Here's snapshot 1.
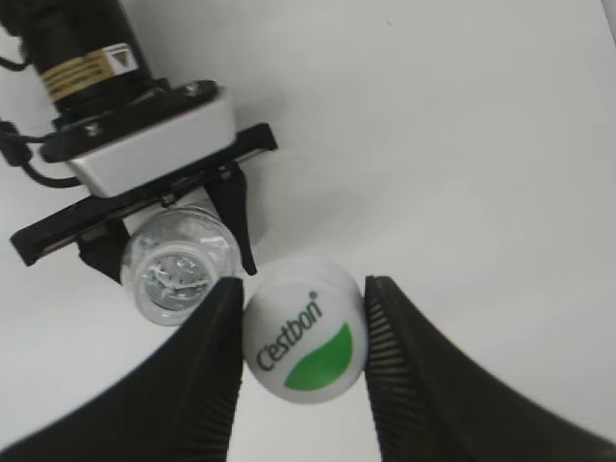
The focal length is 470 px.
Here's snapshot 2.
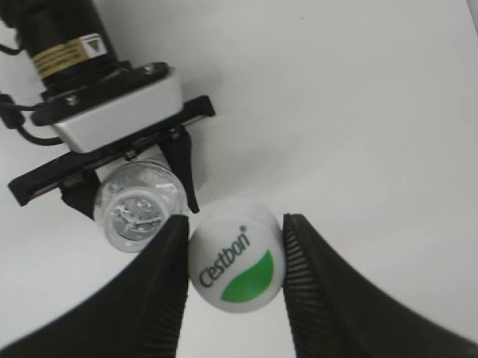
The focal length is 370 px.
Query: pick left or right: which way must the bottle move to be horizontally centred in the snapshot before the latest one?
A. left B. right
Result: B
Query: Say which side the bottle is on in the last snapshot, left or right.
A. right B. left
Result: B
